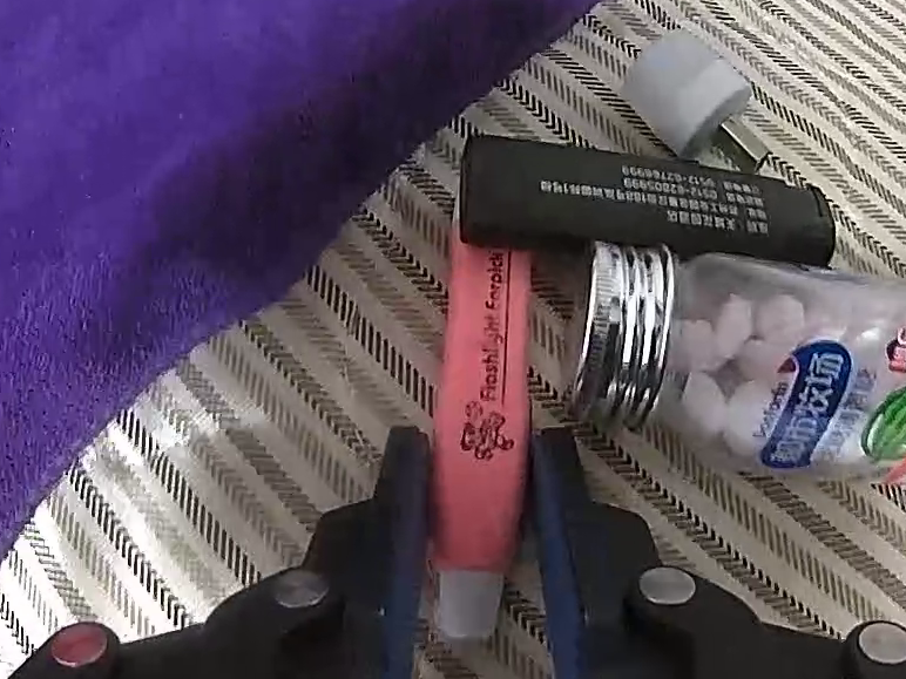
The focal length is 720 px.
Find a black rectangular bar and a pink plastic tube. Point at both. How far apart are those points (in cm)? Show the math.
Black rectangular bar: at (643, 204), depth ≈ 12.9 cm
Pink plastic tube: at (485, 392), depth ≈ 12.1 cm
Gap across the image ≈ 4.4 cm
Depth gap = 12.9 − 12.1 = 0.8 cm
Straight-line distance = √(gap across the image² + depth gap²) = √(4.4² + 0.8²) = 4.5 cm
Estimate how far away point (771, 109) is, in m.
0.167
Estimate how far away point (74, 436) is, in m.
0.112
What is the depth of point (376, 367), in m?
0.134
